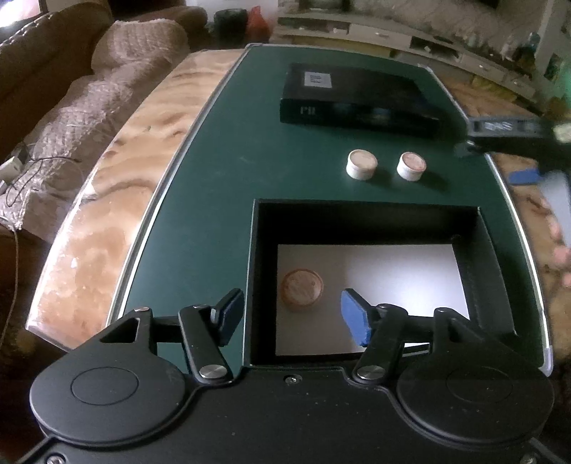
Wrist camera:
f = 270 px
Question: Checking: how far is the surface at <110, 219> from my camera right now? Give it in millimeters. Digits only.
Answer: 311

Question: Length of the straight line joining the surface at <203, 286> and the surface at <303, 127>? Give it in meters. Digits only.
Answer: 0.284

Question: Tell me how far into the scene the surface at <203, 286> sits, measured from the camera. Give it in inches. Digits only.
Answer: 10.2

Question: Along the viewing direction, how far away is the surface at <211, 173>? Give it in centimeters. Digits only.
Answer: 34.5

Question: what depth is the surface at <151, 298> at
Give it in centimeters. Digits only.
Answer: 24.8

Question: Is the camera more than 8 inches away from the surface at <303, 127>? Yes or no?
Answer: Yes.

